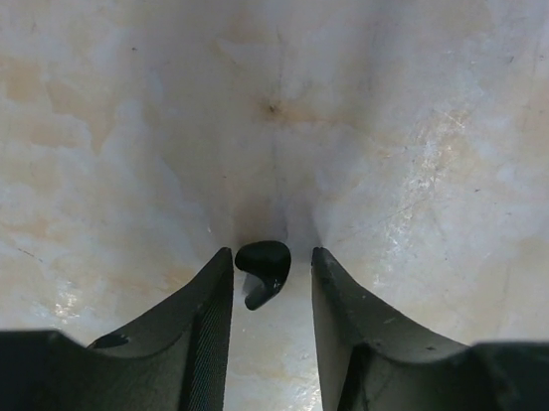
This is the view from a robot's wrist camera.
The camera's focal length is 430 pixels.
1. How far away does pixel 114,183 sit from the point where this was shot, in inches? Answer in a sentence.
Pixel 114,183 appears at a camera distance of 5.6 inches.
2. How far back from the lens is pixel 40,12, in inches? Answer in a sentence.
Pixel 40,12 lies at roughly 4.7 inches from the camera.
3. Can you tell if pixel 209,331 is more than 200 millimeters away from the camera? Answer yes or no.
No.
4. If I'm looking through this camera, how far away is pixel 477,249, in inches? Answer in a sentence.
Pixel 477,249 lies at roughly 5.9 inches from the camera.
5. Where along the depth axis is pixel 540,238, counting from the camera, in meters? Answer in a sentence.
Seen from the camera, pixel 540,238 lies at a depth of 0.148 meters.
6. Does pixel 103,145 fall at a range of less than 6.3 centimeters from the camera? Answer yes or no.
No.
